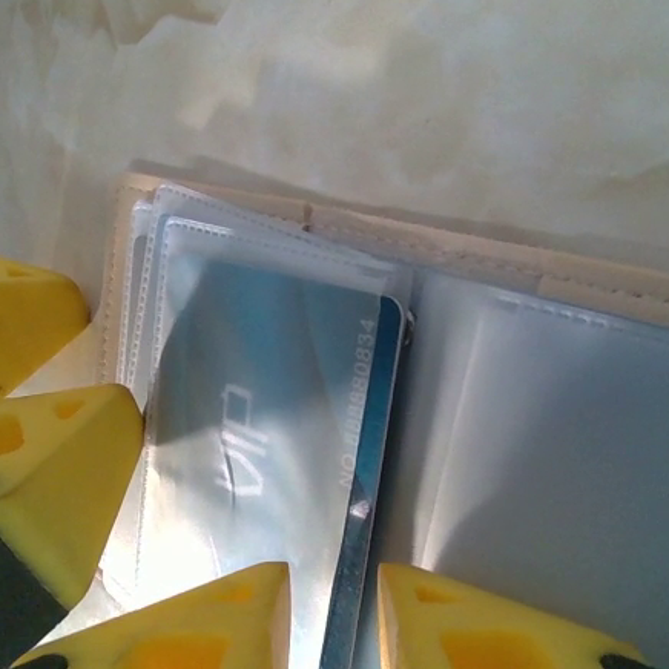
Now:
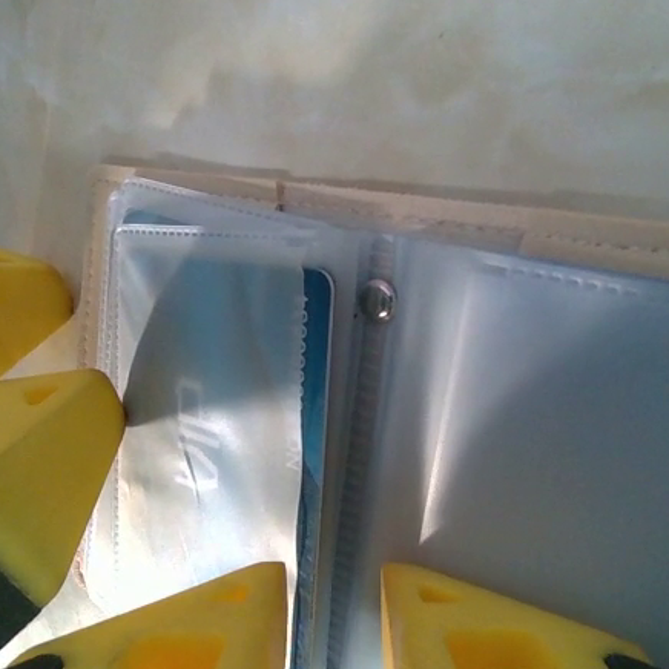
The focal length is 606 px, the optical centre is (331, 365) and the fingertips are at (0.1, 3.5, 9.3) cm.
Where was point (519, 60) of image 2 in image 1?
[503, 141]
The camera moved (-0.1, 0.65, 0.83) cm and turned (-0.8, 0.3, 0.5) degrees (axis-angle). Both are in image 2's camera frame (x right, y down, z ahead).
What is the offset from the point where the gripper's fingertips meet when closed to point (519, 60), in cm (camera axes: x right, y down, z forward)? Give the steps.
Match in image 1: (503, 141)
Lens distortion: small
Without the rotation = (503, 141) rotated by (0.8, -0.3, -0.5) degrees = (498, 130)
Disparity in y = 130 - 60 = 70 px
Pixels from centre = 130 - 365 = -235 px
Depth = (focal length · move down - pixels from centre · move ahead) / disparity = (606 · 0.65 - (-235) · 0.83) / 70 = (393.9 - (-195.05)) / 70 = 588.95 / 70 = 8.4 cm
Right of the camera = (x - centre x) · depth / focal length = (519 - 331) · 8.4 / 606 = 2.6 cm
Down from the camera = (y - centre y) · depth / focal length = (60 - 365) · 8.4 / 606 = -4.2 cm
From the fingertips = (right, down, depth) - fingertips = (2.6, -4.2, 8.4) - (0.1, 3.5, 9.3) = (2.5, -7.7, -0.9) cm
Between the fingers? no
